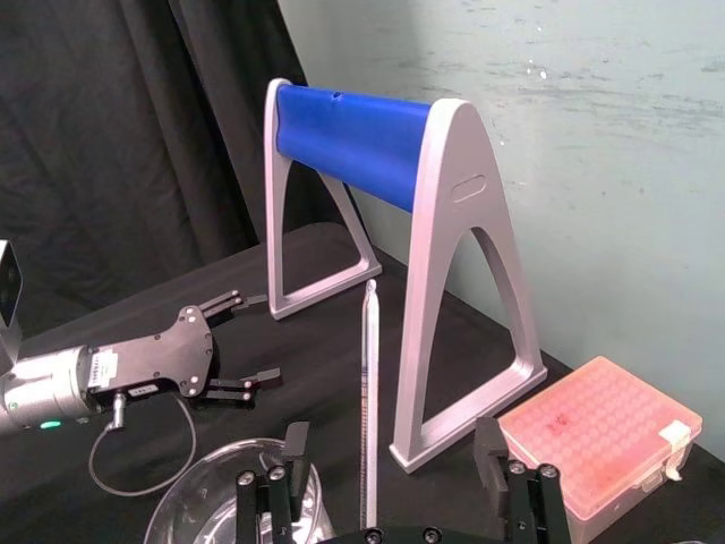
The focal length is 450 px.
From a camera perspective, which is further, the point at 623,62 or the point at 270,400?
the point at 623,62

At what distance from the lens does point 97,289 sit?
3.967 feet

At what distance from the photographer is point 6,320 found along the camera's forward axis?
0.875 feet

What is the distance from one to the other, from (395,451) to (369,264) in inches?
11.76

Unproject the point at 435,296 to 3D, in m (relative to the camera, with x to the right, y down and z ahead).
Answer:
(0.046, 0.011, 0.299)

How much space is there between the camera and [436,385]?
446 mm

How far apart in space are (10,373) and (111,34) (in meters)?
0.836

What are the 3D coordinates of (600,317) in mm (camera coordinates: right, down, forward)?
(377, 62, 714)

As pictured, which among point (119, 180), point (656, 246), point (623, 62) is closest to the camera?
point (623, 62)

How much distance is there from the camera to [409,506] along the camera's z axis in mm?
346

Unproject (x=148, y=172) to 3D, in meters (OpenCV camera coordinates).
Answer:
(-0.501, -0.245, 1.020)

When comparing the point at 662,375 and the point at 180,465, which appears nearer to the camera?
the point at 180,465

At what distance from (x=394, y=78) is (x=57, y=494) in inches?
34.72

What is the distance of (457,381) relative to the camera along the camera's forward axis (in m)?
0.444

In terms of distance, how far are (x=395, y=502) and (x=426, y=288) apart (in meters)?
0.181

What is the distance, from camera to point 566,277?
74.1 centimetres

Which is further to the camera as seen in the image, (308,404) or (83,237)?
(83,237)

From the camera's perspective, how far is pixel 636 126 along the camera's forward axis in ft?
1.768

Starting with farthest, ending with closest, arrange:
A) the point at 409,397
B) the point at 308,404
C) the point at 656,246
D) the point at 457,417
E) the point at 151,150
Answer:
the point at 151,150, the point at 656,246, the point at 308,404, the point at 457,417, the point at 409,397

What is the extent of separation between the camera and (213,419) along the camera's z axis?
45.3 centimetres

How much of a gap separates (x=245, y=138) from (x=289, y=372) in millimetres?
498

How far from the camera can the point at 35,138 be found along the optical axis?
3.321 feet

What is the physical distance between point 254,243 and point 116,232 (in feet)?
1.249
